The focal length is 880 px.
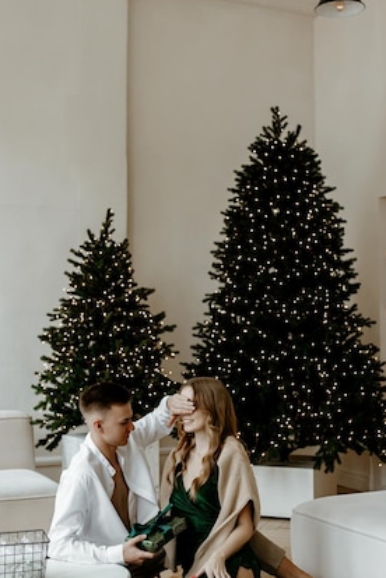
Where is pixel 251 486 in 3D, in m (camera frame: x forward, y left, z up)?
(3.38, -0.22, -0.77)

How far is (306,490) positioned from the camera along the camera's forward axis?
222 inches

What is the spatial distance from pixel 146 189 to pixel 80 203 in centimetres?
60

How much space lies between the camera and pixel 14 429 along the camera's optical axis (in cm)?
485

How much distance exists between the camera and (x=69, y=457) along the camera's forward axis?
572 centimetres

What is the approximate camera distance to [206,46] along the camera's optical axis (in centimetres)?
718

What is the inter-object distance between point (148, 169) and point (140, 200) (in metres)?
0.26

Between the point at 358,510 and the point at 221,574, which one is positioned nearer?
the point at 221,574

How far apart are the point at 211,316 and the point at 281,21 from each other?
118 inches

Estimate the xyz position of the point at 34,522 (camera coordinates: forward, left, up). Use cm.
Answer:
(417, 76, -112)

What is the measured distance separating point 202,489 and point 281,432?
2.11m

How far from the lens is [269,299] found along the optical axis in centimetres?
568

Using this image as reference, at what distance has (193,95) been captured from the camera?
280 inches

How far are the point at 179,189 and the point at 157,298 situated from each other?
90cm

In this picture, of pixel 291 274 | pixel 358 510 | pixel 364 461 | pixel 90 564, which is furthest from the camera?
pixel 364 461

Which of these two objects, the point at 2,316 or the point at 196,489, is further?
the point at 2,316

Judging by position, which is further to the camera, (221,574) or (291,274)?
(291,274)

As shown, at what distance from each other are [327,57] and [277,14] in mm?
570

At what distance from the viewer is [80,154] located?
6592 mm

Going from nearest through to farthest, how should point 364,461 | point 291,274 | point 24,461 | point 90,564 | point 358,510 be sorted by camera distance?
point 90,564 < point 358,510 < point 24,461 < point 291,274 < point 364,461

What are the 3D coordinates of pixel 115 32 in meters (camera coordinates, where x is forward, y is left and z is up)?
(6.74, 0.59, 1.96)

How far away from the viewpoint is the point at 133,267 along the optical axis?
6826mm

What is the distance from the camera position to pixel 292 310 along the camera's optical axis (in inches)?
223
